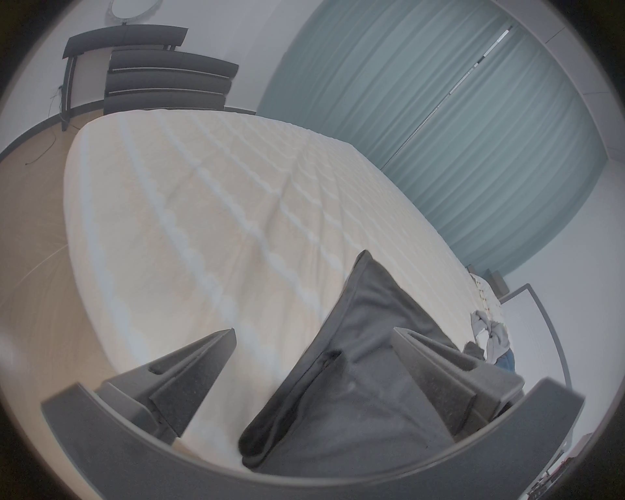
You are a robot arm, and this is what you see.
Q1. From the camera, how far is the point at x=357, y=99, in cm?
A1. 118.4 centimetres

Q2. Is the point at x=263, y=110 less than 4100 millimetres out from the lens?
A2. Yes

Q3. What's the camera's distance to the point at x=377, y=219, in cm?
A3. 44.1 centimetres

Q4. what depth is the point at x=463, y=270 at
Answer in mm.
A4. 959 millimetres

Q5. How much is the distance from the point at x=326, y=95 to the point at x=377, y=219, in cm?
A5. 165.8 centimetres

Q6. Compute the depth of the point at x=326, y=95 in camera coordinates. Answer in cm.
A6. 128.6 centimetres

